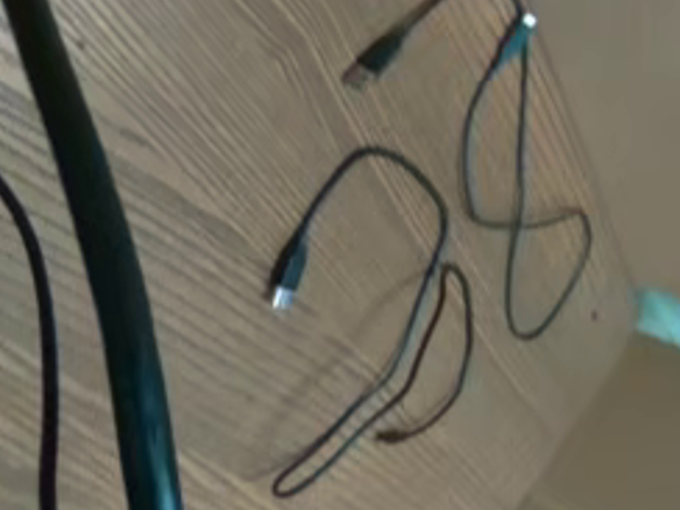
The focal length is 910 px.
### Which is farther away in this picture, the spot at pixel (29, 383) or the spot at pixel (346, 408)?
It would be the spot at pixel (346, 408).

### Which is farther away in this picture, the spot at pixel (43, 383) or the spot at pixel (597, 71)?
It would be the spot at pixel (597, 71).

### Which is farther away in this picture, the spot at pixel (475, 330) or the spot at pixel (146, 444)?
It would be the spot at pixel (475, 330).

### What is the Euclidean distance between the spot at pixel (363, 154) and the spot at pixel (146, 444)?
About 49.2 centimeters apart.

